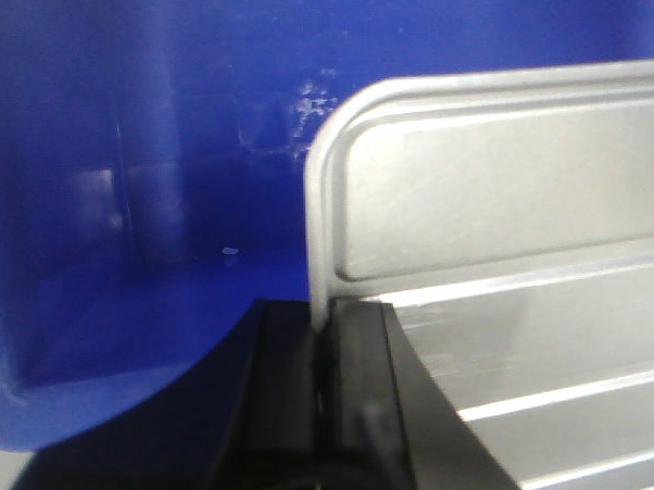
the spot at (619, 260) distance from viewpoint: 14 centimetres
distant one of the spot at (517, 12), the spot at (508, 88): the spot at (517, 12)
range the spot at (593, 305) to the spot at (477, 385): 4 centimetres
the spot at (405, 103) observed depth: 11 centimetres
measured depth of the spot at (593, 305): 15 centimetres
lens-to-spot at (473, 111) distance: 12 centimetres
